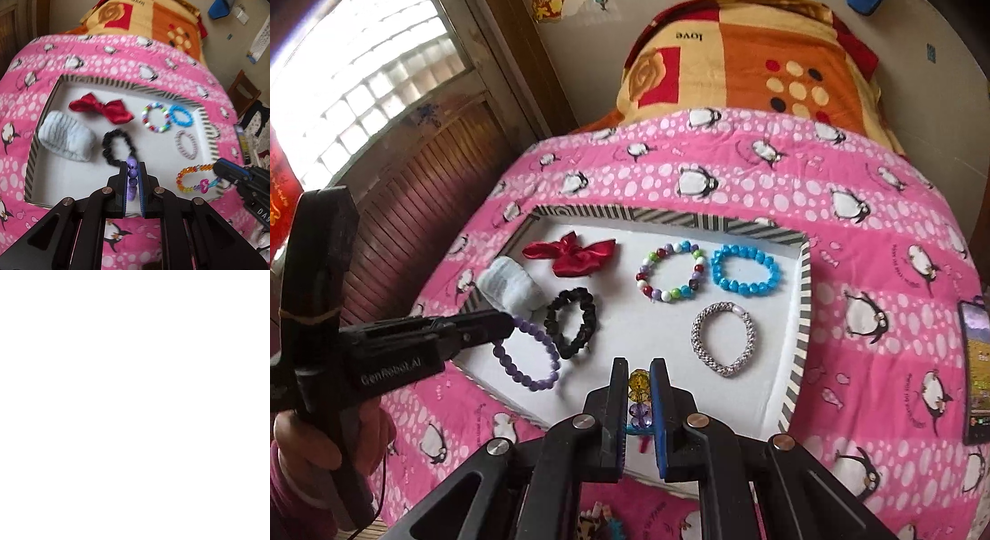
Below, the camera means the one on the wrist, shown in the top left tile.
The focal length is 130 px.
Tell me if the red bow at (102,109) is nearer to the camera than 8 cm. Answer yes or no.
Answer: no
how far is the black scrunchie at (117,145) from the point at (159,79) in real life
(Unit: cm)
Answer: Roughly 21.8 cm in a straight line.
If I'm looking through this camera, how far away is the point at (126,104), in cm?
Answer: I'd say 25.2 cm.
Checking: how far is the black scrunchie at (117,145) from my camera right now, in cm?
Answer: It's roughly 20.9 cm from the lens.
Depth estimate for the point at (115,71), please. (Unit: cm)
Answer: 28.1 cm or so.
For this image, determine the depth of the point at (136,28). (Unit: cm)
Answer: Approximately 33.2 cm.
